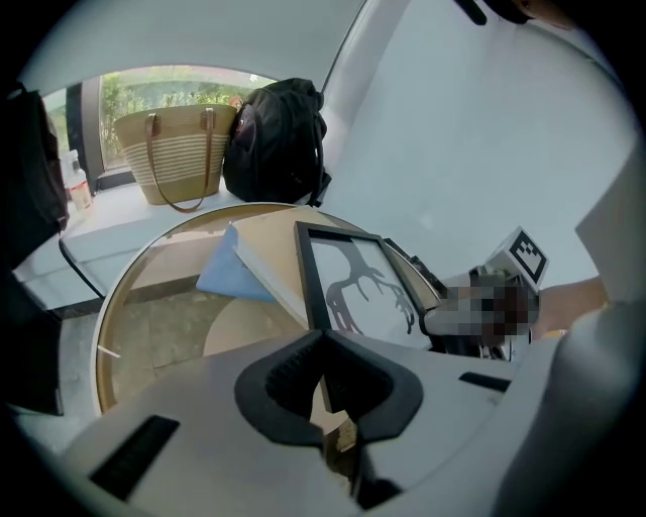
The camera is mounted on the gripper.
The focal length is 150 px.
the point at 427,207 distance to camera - 724 mm
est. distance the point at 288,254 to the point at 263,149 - 265 mm
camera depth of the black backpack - 274 mm
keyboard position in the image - No keyboard in view
